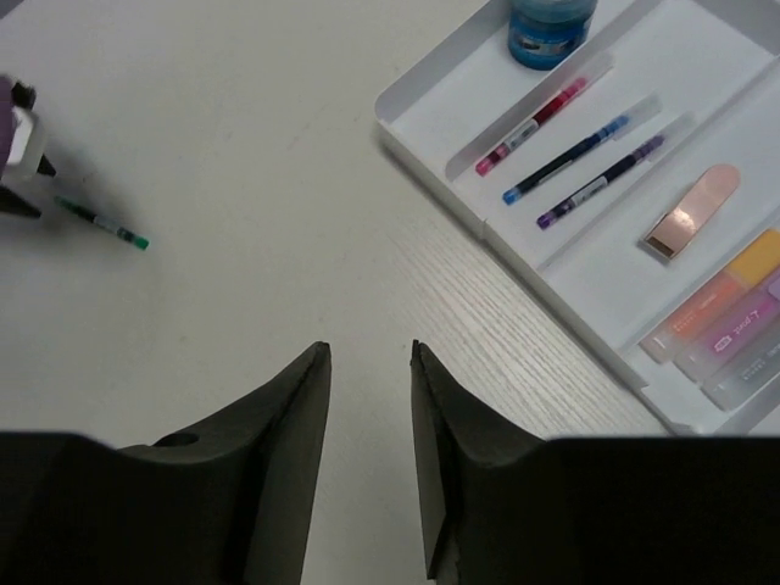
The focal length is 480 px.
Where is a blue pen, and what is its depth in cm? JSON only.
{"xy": [631, 118], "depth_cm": 37.0}
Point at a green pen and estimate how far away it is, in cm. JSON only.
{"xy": [74, 207], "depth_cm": 44.8}
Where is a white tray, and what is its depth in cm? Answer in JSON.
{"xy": [705, 54], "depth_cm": 37.3}
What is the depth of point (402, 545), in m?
0.34
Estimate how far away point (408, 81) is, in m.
0.38
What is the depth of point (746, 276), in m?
0.32
